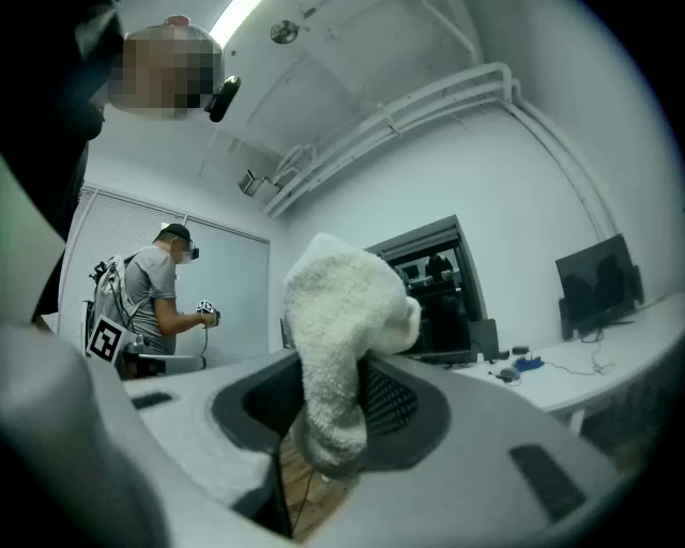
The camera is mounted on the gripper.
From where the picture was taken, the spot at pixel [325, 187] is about 2.10 metres away.
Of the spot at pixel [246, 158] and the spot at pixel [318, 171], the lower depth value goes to the spot at pixel [318, 171].
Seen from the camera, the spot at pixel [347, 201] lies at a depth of 1.79 metres.
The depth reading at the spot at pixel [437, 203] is 1.12 metres.
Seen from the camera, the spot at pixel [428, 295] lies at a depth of 0.87 metres.
